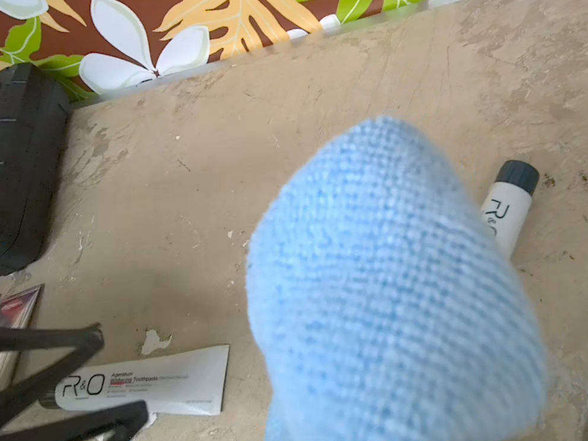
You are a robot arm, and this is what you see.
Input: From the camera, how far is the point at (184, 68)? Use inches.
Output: 23.5 in.
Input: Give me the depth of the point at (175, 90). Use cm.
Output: I'd estimate 54.5 cm.
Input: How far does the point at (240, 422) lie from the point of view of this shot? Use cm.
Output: Approximately 30.4 cm.
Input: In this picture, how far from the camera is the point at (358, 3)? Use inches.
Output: 18.8 in or so.
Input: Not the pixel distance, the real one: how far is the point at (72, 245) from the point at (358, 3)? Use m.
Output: roughly 0.422 m
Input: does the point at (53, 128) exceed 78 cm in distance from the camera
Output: Nope
